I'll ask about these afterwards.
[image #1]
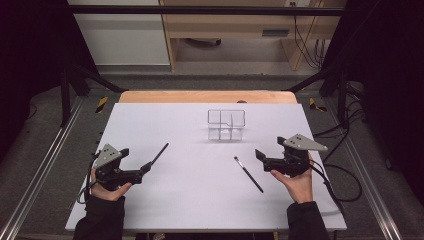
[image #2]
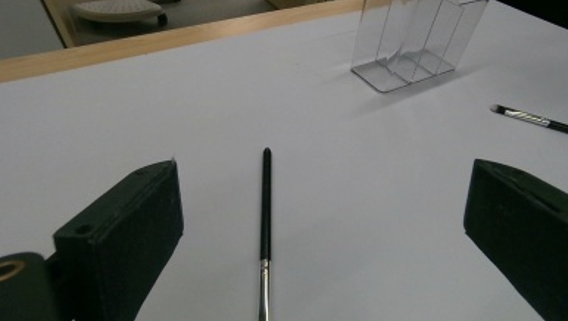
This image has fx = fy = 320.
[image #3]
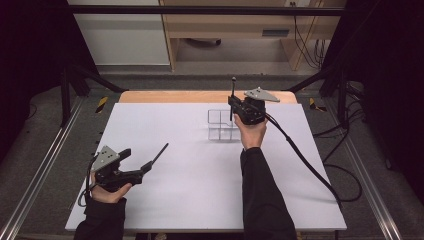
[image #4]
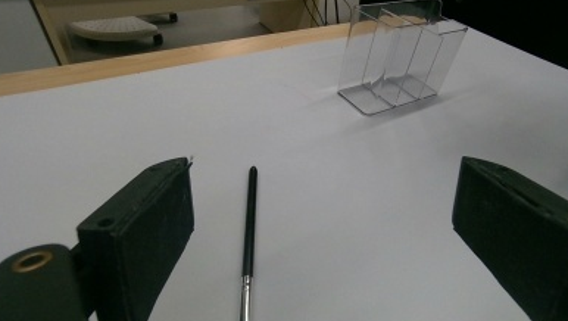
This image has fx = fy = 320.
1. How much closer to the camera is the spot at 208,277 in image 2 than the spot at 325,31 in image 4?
385 millimetres
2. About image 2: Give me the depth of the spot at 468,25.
335 millimetres
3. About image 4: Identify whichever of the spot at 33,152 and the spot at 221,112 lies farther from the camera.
the spot at 221,112
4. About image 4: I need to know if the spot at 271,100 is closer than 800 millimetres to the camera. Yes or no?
yes
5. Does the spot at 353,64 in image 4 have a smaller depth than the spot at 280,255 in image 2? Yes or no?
no
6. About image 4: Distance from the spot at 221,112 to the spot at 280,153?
88 millimetres
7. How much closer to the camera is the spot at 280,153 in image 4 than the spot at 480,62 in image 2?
103 millimetres
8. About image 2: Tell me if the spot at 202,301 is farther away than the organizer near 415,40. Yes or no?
no
